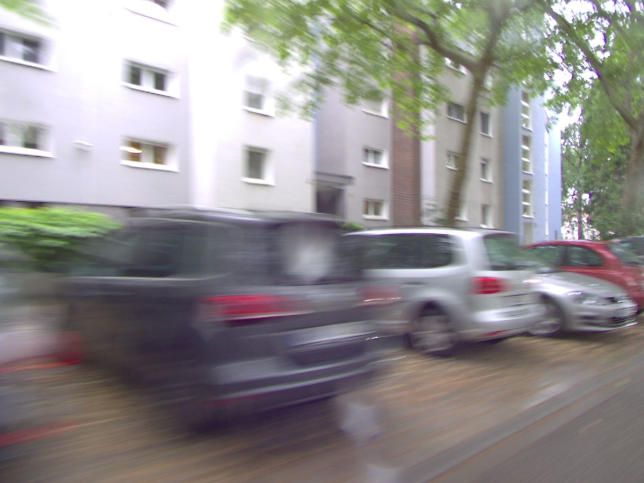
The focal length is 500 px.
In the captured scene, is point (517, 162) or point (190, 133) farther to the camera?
point (517, 162)

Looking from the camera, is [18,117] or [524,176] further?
[524,176]

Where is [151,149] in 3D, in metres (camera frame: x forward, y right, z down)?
(21.78, -7.58, -3.91)

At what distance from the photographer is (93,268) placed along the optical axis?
5418mm

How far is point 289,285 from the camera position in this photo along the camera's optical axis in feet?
11.4

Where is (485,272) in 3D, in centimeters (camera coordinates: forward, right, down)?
(622, 196, 36)

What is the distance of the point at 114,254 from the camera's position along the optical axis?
16.0 feet

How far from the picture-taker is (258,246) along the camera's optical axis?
3.37 m

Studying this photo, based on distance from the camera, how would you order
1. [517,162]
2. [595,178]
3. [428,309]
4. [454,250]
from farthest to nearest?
[595,178]
[517,162]
[454,250]
[428,309]

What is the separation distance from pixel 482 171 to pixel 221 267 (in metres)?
29.6

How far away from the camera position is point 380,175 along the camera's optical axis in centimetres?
2766

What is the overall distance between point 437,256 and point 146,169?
14152mm

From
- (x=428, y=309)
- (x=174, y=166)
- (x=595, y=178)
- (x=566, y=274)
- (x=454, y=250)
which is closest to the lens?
(x=428, y=309)

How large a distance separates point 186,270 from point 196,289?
31cm

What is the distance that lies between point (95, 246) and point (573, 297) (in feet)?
21.9

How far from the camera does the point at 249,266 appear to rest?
11.2ft

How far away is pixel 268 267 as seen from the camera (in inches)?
137

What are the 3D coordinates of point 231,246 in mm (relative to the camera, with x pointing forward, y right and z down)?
(3476, -636, 31)

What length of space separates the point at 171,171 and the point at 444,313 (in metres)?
14.8

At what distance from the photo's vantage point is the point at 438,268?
6554 mm

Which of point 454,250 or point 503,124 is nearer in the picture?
point 454,250

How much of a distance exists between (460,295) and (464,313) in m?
0.21

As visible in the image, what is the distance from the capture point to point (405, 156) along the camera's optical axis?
27784 millimetres
